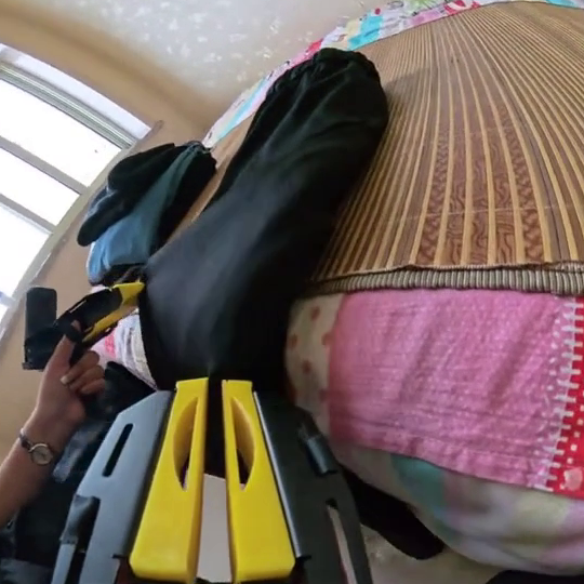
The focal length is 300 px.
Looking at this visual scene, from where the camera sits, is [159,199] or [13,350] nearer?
[159,199]

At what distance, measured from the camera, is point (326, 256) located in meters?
0.20

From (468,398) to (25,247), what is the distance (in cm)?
199.3

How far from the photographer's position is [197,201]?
625mm

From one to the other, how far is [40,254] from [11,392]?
78.7cm

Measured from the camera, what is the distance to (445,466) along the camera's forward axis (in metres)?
0.11

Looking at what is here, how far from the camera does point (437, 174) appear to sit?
0.614 ft

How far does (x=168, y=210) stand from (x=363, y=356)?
57.7 cm

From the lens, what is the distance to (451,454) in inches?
4.13

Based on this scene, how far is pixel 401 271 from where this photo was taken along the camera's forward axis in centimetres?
14.9

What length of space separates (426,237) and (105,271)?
67.2cm

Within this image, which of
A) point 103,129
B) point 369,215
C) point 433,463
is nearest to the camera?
point 433,463

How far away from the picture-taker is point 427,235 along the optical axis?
157mm

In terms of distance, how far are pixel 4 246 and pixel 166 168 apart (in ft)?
4.64

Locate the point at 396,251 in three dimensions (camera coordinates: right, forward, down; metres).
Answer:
(0.055, 0.163, -0.023)

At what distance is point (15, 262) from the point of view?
126.5cm

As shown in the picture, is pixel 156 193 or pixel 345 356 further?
pixel 156 193

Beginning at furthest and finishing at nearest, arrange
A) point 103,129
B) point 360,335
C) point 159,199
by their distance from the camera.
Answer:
point 103,129
point 159,199
point 360,335

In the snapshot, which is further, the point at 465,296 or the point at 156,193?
the point at 156,193

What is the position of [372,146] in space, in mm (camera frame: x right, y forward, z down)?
(74, 259, -128)

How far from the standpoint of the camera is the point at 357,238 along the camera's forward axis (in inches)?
7.56

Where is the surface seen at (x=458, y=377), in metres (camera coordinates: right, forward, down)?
(0.067, 0.111, 0.028)
